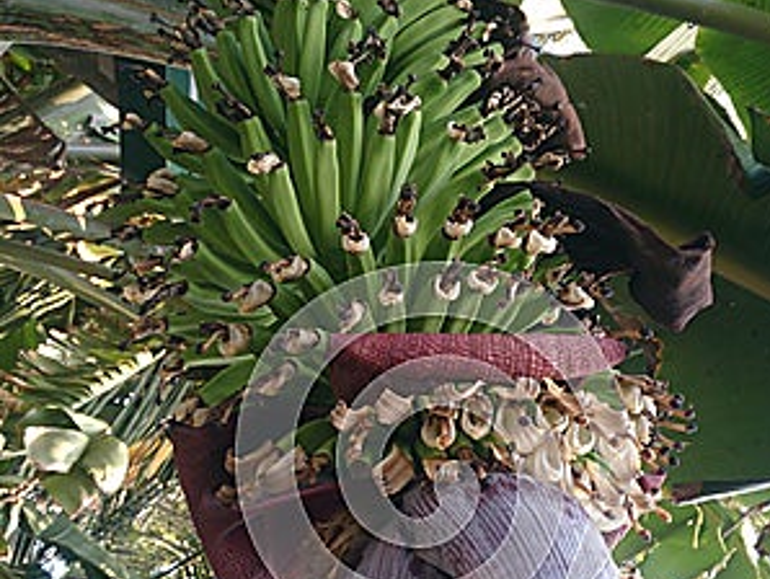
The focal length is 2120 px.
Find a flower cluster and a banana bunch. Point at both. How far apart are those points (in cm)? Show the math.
Flower cluster: pixel (523, 438), depth: about 117.1 cm
Banana bunch: pixel (321, 148), depth: about 122.6 cm
Offset in the image plane: about 20.2 cm
Depth offset = 122.6 - 117.1 = 5.5 cm
Distance = sqrt(offset in the image plane^2 + depth offset^2) = sqrt(20.2^2 + 5.5^2) = 20.9 cm
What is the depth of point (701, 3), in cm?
168.5
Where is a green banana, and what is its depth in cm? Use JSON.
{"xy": [401, 161], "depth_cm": 126.1}
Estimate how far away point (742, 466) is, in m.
1.660
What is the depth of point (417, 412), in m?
1.174
